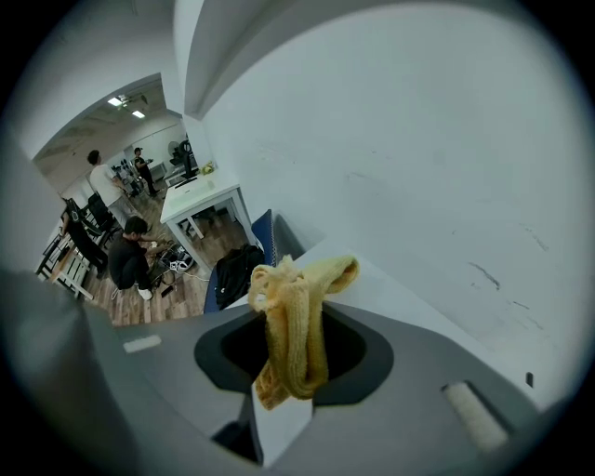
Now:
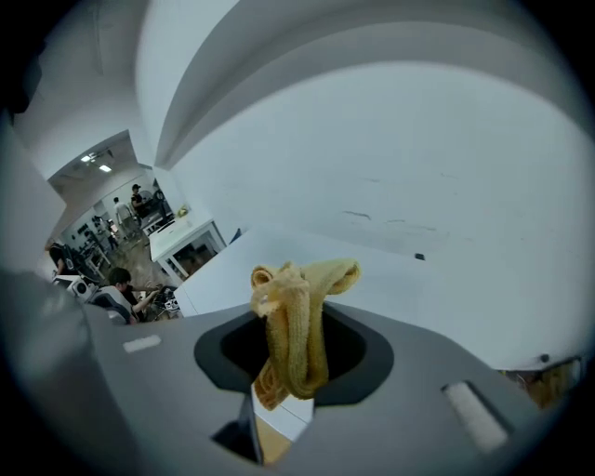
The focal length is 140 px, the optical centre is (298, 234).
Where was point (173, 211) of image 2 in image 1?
[198, 166]
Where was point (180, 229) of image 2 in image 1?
[199, 189]
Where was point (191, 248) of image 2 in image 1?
[211, 209]
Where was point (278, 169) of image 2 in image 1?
[387, 137]
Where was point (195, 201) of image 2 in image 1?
[223, 158]
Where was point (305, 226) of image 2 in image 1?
[390, 250]
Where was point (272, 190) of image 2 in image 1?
[355, 171]
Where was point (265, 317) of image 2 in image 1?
on the gripper
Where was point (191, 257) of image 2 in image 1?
[210, 217]
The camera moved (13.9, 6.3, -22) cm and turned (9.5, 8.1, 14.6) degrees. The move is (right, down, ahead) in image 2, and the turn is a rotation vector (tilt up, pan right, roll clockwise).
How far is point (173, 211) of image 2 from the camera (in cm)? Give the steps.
Same point in image 1: (198, 166)
Lens distortion: too large to triangulate
Estimated depth ≈ 159.5 cm
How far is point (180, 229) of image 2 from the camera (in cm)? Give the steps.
Same point in image 1: (199, 189)
Lens distortion: too large to triangulate
Estimated depth ≈ 101.8 cm
